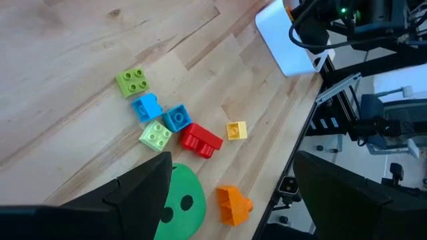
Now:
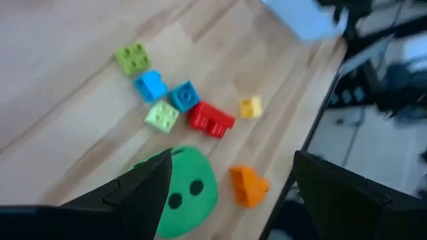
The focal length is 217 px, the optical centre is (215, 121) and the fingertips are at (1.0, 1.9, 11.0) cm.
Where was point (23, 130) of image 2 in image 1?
[23, 144]
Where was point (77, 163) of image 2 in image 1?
[71, 178]
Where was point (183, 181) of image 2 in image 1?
[174, 196]
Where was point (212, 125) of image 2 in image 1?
[201, 145]
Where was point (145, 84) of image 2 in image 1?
[143, 106]
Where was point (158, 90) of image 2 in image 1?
[154, 111]
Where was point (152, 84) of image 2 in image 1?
[149, 106]
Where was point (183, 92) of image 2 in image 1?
[176, 114]
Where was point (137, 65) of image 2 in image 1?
[136, 88]
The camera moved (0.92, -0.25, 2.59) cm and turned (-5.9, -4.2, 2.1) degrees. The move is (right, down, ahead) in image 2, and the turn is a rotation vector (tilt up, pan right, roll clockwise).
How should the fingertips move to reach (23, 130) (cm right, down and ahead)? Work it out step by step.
Match in image 1: (23, 144)
Lens distortion: small
With the camera's turn undone = (23, 144) rotated by (5.9, 4.2, -2.1) degrees = (51, 127)
Shift in x = 51 - 23 = 28 px
Pixels from centre = 51 - 215 = -164 px
Depth = (focal length × move right - pixels from centre × move ahead) / shift = (217 × 0.92 - (-164) × 2.59) / 28 = (199.64 - (-424.76)) / 28 = 624.4 / 28 = 22.3 cm
Right of the camera ≈ -20.0 cm
Down from the camera ≈ 0.9 cm
From the fingertips = (right, down, depth) - fingertips = (-20.0, 0.9, 22.3) - (1.0, 1.9, 11.0) = (-21.0, -1.0, 11.3) cm
Between the fingers? no
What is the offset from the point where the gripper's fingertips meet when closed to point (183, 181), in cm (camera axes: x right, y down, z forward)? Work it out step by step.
Match in image 1: (174, 196)
Lens distortion: small, but the point shifts too little to triangulate reliably
Depth ≈ 22.5 cm
Right of the camera = (x - centre x) × depth / focal length = (183 - 215) × 22.5 / 217 = -3.3 cm
Down from the camera = (y - centre y) × depth / focal length = (181 - 121) × 22.5 / 217 = 6.2 cm
From the fingertips = (right, down, depth) - fingertips = (-3.3, 6.2, 22.5) - (1.0, 1.9, 11.0) = (-4.3, 4.3, 11.5) cm
Between the fingers? no
